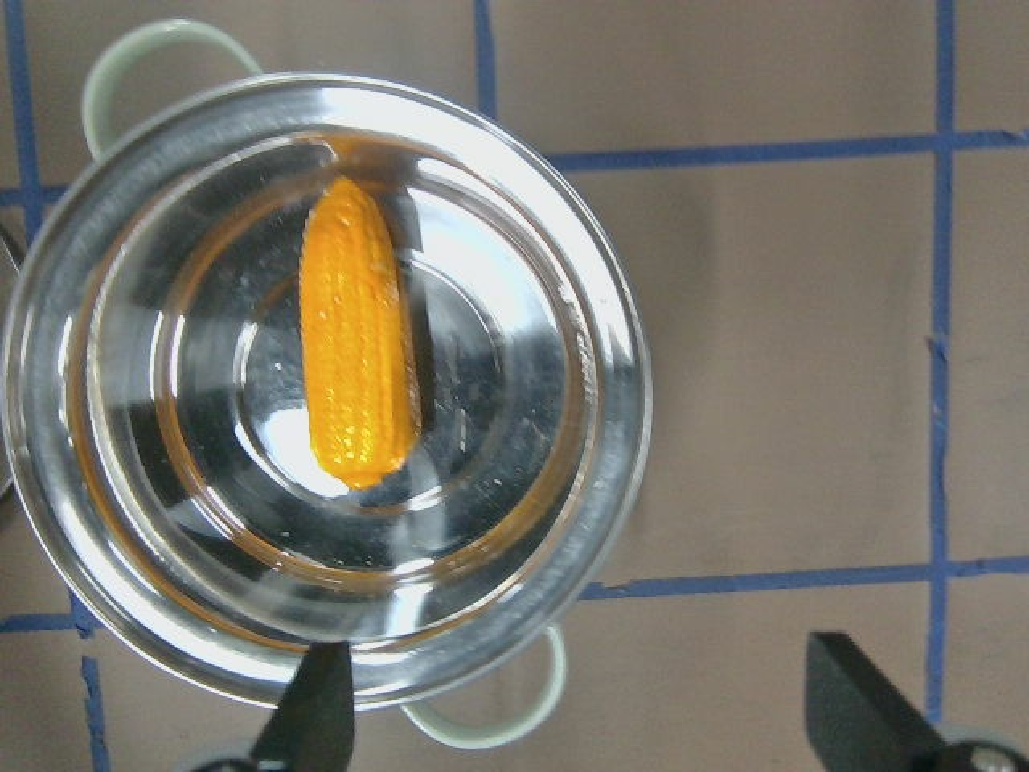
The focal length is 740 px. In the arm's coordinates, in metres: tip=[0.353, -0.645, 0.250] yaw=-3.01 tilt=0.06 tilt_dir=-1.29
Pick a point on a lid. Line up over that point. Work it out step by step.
Lid: at (184, 505)
Going straight down, the gripper lands at: (553, 520)
Offset right in the picture ≈ -0.166 m
Offset up in the picture ≈ 0.001 m
Picture right, in the arm's axes = (cos(yaw), sin(yaw)) = (cos(-3.01), sin(-3.01)) = (-0.991, -0.131)
Picture up, in the arm's axes = (-sin(yaw), cos(yaw)) = (0.131, -0.991)
Move = offset right × picture right + offset up × picture up = -0.166 × (-0.991, -0.131) + 0.001 × (0.131, -0.991) = (0.165, 0.021) m
Target = tip + move = (0.353, -0.645) + (0.165, 0.021) = (0.518, -0.624) m
Length of the move = √(0.165² + 0.021²) = 0.166 m
Lined up before the move (within 0.02 m)? 0.166 ≥ 0.02, so no
